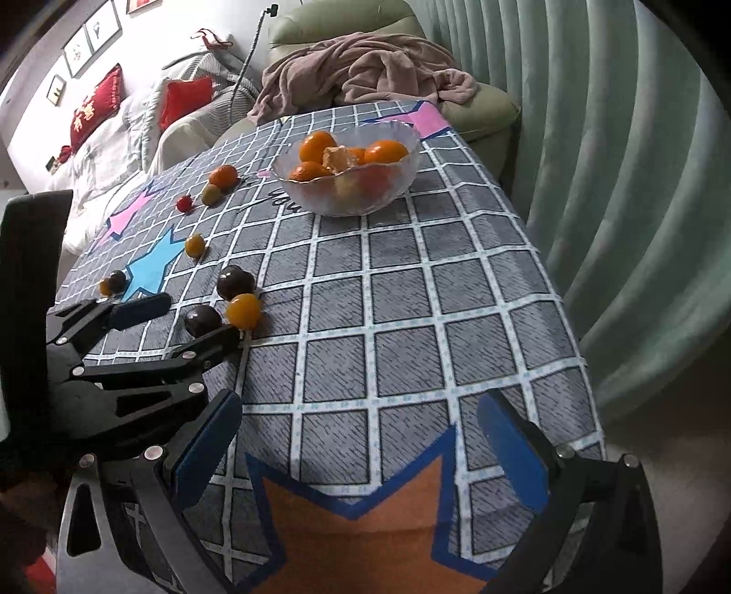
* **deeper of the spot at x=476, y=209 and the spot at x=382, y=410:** the spot at x=476, y=209
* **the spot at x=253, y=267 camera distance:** 21.0 cm
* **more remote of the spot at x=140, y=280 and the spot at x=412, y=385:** the spot at x=140, y=280
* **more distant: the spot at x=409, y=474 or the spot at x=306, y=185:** the spot at x=306, y=185
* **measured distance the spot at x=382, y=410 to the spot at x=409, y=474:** 3.5 cm
